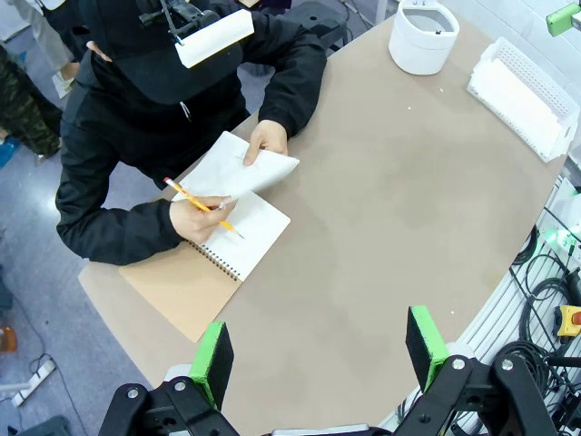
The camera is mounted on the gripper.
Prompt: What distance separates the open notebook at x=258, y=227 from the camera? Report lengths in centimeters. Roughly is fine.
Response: 59

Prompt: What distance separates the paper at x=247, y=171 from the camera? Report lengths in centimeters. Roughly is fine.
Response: 58

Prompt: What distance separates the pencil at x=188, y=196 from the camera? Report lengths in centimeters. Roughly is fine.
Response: 52

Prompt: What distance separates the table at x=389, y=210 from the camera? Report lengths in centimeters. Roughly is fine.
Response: 59

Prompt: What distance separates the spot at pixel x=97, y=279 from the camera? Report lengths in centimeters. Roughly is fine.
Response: 57

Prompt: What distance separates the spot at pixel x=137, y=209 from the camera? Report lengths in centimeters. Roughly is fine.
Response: 54

